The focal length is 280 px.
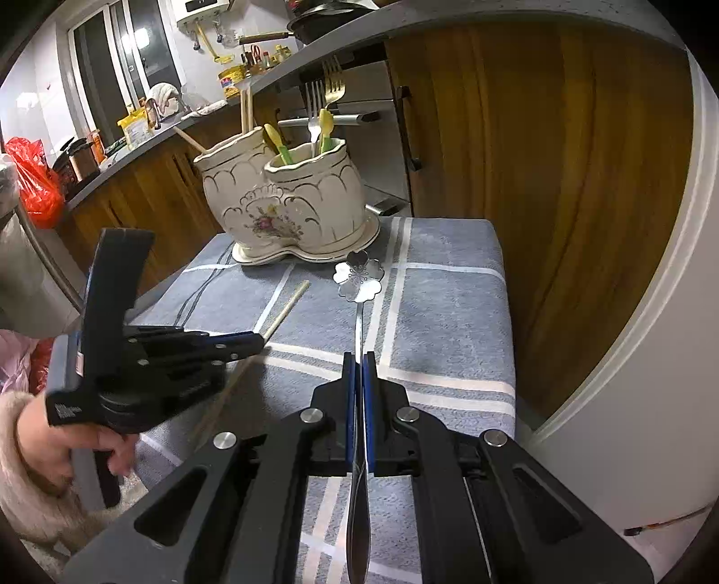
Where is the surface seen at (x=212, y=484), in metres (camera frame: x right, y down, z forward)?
(-0.034, 0.045, 0.047)

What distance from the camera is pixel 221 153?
0.215 meters

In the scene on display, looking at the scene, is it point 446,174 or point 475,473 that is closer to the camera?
point 475,473

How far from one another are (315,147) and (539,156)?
0.256 m

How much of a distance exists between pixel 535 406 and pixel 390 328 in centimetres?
47.5

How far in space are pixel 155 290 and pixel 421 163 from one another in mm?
1512

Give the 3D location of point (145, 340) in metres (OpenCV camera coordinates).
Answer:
(-0.156, 0.034, 0.159)

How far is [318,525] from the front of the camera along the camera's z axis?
122 millimetres

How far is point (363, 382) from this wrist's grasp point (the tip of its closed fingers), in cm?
2.8

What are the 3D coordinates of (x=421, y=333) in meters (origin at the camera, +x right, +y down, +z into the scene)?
(0.050, 0.030, 0.209)

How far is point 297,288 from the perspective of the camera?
28.3cm

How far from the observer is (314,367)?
0.209 meters

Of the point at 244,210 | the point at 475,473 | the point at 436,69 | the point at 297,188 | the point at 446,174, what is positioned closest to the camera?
the point at 475,473

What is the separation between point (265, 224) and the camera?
0.269 meters

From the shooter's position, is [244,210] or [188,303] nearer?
[244,210]

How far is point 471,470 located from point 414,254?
9.34 inches

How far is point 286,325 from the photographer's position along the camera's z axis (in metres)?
0.249

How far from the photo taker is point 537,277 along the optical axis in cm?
34.1

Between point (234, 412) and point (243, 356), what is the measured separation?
47 mm

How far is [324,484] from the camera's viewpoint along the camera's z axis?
0.466 feet

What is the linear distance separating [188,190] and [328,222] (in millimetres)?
1264

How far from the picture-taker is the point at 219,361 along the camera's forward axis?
0.168 meters

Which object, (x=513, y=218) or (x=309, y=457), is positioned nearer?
(x=309, y=457)

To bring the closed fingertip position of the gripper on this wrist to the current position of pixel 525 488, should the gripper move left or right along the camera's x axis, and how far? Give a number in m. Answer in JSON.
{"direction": "right", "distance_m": 0.043}

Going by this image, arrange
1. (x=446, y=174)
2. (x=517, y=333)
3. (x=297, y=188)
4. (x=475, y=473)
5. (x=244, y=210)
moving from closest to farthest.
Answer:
(x=475, y=473) < (x=297, y=188) < (x=244, y=210) < (x=446, y=174) < (x=517, y=333)

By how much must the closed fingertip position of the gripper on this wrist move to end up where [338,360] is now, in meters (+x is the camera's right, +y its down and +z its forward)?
(-0.015, 0.014, 0.081)

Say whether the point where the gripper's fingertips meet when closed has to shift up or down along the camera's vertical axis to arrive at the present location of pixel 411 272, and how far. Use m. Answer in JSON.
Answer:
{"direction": "up", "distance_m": 0.058}
